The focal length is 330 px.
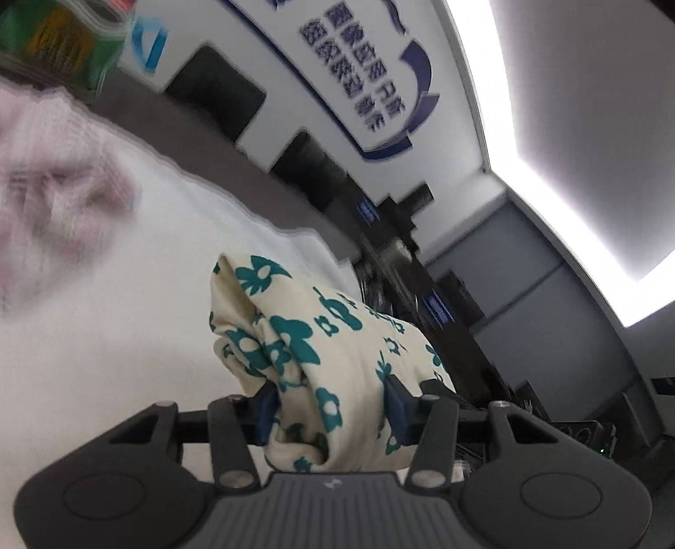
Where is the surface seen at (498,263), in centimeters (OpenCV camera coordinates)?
(207.3, -18.0, 382.2)

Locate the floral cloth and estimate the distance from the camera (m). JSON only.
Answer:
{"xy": [324, 340], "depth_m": 0.119}

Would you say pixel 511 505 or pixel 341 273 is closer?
pixel 511 505

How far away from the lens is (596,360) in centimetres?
282.7

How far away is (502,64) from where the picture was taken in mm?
2180

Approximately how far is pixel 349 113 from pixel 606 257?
309.4 cm

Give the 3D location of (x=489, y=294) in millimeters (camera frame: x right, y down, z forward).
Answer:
(1923, 219, 3775)

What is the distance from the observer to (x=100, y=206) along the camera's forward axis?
23.8 cm

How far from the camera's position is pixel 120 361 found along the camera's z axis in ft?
0.627

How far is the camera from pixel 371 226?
2789mm

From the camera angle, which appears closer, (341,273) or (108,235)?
(108,235)

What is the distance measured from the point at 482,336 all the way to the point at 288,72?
3525mm

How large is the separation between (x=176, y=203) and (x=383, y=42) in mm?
2690

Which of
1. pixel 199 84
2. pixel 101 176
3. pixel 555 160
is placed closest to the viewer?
pixel 101 176

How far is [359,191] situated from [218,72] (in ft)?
6.469

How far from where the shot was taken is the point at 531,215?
364.3cm

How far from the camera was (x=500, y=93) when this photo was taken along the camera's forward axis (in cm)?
258.8

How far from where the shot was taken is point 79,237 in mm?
195
